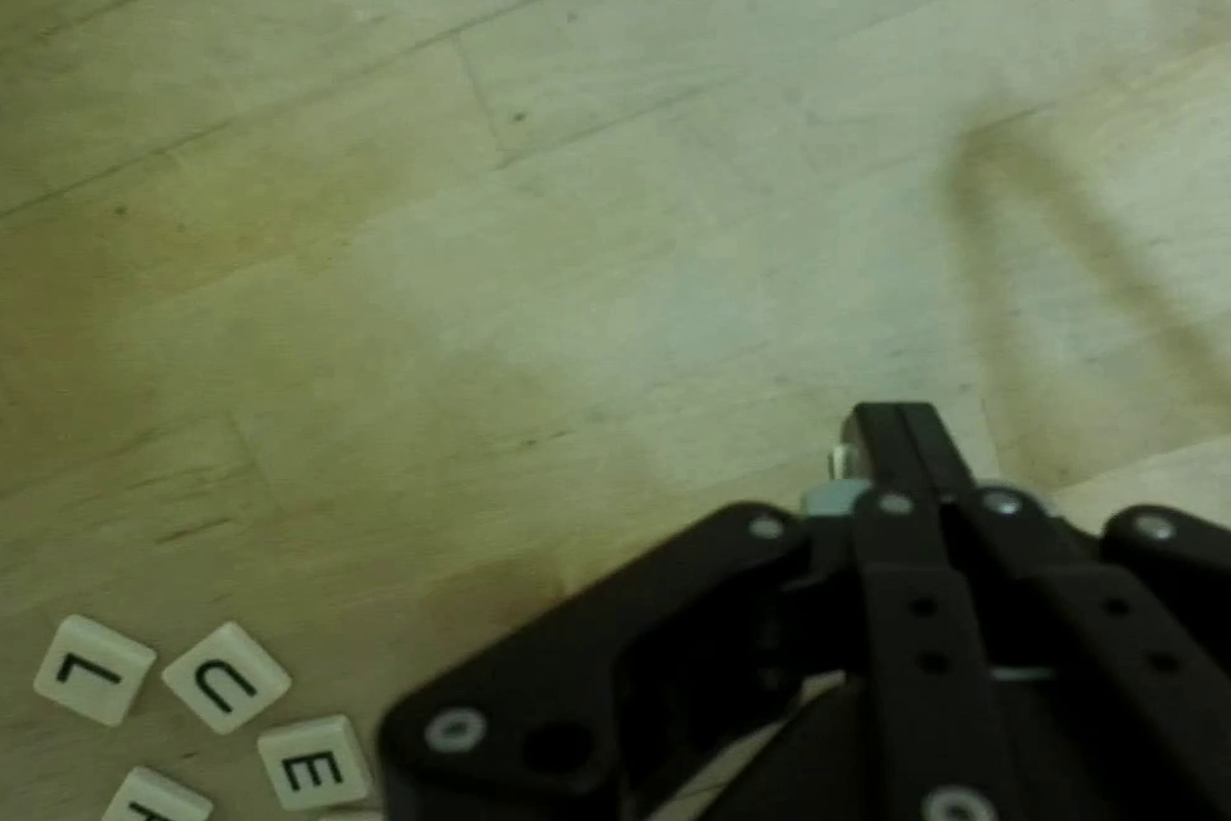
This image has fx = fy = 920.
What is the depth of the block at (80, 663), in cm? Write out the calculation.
Physical span: about 1.9 cm
Endpoints: (49, 648), (137, 692)
Span in pixels = sqrt((137 - 49)^2 + (692 - 648)^2) = 98 px
Depth = focal length * physical span / span in pixels = 920 * 1.9 / 98 = 17.8 cm
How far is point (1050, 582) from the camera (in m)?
0.102
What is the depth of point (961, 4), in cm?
15.4
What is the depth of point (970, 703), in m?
0.082
